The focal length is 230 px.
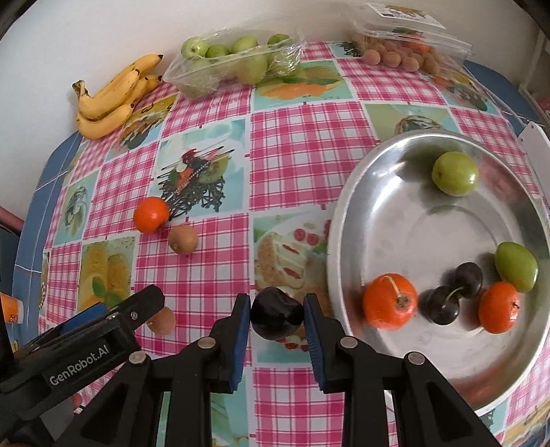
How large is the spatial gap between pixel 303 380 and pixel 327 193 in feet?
0.48

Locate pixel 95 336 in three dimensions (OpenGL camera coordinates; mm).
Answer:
(-81, -49, -69)

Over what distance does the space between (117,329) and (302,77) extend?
1.037ft

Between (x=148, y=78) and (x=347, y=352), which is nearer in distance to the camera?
(x=347, y=352)

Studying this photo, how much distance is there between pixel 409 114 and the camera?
0.20 m

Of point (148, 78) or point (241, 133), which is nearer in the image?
point (241, 133)

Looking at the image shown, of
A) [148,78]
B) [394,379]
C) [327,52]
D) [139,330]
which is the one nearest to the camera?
[394,379]

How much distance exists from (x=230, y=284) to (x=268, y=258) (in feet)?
0.12

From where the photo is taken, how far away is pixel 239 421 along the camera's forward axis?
125 millimetres

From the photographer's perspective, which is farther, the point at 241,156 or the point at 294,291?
the point at 241,156

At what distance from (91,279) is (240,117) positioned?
0.866 feet

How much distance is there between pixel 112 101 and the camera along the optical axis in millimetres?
274

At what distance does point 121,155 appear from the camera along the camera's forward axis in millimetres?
270

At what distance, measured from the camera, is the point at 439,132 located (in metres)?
0.15

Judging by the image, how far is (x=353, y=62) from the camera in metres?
0.26

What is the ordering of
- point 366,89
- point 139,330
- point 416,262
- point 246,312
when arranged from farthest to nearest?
1. point 366,89
2. point 139,330
3. point 416,262
4. point 246,312

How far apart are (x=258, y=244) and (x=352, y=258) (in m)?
0.07

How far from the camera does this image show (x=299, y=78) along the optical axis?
0.834 feet

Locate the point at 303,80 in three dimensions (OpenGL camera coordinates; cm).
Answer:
(3.6, 18.3, -24.9)

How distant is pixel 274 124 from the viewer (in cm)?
22.4

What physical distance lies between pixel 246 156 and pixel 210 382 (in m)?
0.20

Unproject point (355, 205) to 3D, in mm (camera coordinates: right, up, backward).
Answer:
(56, 13, -151)

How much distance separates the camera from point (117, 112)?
29.1 centimetres
